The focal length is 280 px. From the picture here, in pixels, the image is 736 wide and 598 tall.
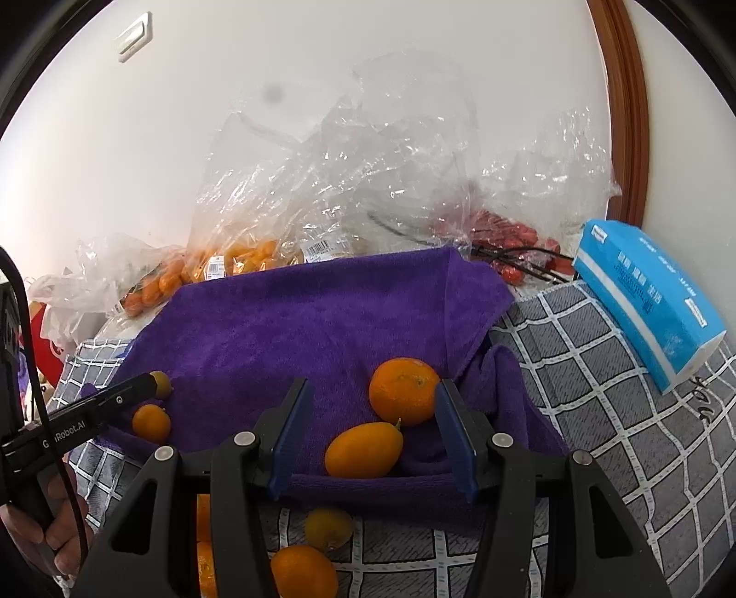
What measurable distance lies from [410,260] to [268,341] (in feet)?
0.49

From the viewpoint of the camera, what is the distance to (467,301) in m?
0.20

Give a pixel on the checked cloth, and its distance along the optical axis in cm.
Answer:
(598, 414), 12.9 cm

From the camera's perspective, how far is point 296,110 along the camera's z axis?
30.5 cm

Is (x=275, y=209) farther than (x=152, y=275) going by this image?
No

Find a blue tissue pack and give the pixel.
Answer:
(644, 295)

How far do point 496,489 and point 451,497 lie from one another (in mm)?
50

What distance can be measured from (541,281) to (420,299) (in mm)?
122

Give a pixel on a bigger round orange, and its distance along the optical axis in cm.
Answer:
(404, 391), 14.8 cm

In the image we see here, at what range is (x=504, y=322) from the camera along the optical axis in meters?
0.21

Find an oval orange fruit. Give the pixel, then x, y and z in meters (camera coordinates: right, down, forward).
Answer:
[364,450], at (-0.004, 0.066, 0.126)

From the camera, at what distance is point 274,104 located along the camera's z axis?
297 millimetres

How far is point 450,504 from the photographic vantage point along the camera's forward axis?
101 mm

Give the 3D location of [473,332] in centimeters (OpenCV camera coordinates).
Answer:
(6.5, 1.2, 17.5)

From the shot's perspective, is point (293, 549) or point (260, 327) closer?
point (293, 549)

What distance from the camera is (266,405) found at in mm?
187

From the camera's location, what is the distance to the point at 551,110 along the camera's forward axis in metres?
0.27

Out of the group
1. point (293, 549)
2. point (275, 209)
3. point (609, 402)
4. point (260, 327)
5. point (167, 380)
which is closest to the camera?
point (293, 549)

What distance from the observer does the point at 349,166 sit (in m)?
0.24

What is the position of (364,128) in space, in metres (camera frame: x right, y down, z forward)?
(-0.007, -0.158, 0.205)

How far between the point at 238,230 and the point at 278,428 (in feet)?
1.07
